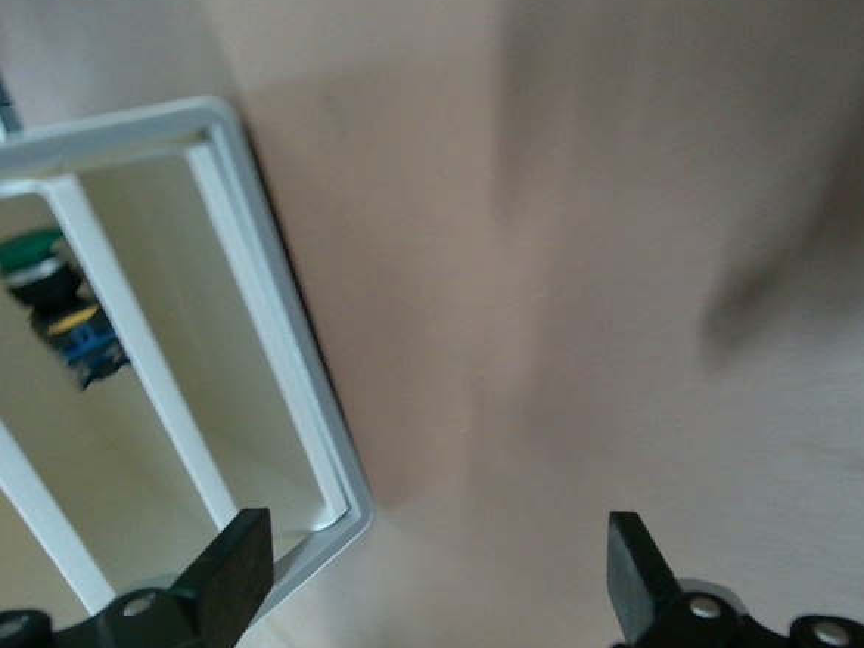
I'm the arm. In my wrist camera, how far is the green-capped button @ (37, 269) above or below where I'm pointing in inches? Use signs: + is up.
+3.1
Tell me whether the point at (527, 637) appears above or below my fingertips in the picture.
below
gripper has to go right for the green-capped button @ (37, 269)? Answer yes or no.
no
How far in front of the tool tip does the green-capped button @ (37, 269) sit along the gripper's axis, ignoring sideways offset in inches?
4.6
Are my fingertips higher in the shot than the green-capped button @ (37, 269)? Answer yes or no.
no
